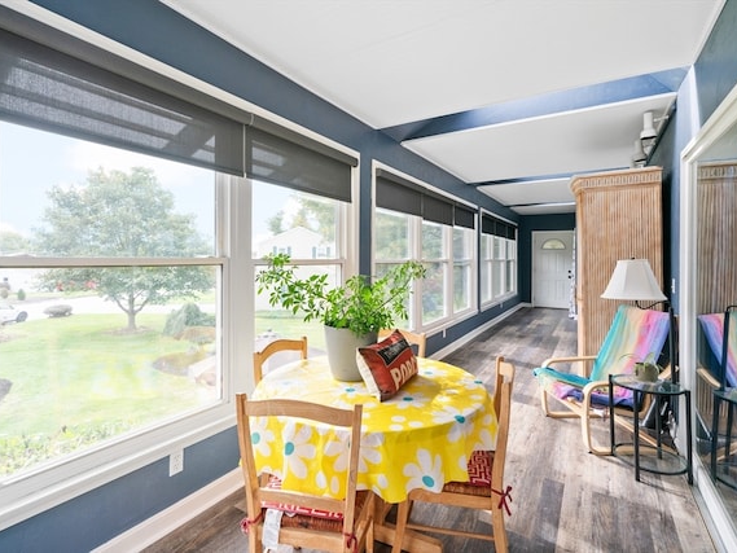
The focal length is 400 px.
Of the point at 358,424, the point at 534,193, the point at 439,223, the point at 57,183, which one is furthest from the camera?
the point at 534,193

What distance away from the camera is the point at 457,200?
19.3ft

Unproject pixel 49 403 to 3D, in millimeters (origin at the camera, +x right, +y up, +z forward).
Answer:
(-1283, -511, 1571)

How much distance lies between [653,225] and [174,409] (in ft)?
12.6

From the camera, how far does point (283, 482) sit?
4.62ft

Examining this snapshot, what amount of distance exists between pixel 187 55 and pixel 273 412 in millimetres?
1818

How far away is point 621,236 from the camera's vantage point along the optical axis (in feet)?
11.6

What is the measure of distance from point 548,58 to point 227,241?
2.24m

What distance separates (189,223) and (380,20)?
1.45 metres

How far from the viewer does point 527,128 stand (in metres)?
3.86

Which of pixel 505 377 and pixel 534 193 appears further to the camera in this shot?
pixel 534 193

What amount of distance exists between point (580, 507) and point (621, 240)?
7.64 ft

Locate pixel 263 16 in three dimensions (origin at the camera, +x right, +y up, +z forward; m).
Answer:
(-0.53, 1.32, 2.01)

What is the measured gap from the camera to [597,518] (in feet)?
6.82

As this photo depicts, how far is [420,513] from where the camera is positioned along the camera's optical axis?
2.12 metres

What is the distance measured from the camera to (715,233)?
213 centimetres

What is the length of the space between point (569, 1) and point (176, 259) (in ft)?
7.57

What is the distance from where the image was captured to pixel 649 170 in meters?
3.37

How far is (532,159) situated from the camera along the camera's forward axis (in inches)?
196

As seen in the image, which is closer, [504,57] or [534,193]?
[504,57]

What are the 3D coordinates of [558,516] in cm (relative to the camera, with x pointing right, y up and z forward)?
(99, -125, 209)

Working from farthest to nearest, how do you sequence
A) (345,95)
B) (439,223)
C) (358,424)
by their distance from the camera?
(439,223) → (345,95) → (358,424)

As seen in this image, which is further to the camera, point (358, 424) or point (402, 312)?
point (402, 312)
